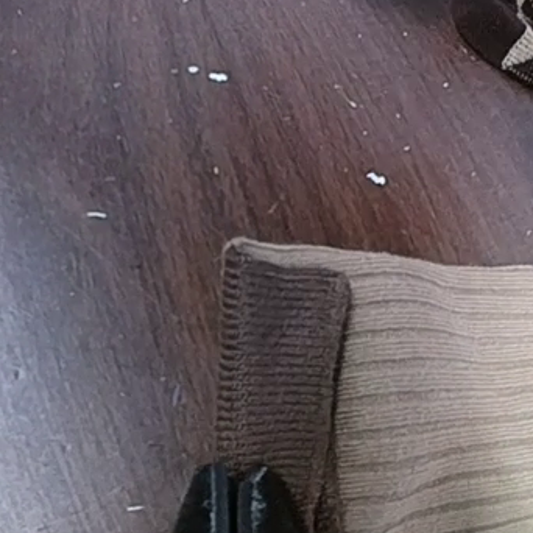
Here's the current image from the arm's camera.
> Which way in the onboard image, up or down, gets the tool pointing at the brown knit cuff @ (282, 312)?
up
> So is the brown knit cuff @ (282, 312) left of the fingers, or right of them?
right
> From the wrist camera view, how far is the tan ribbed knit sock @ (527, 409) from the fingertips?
3.0 inches
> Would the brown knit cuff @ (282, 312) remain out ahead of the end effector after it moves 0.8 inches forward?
yes
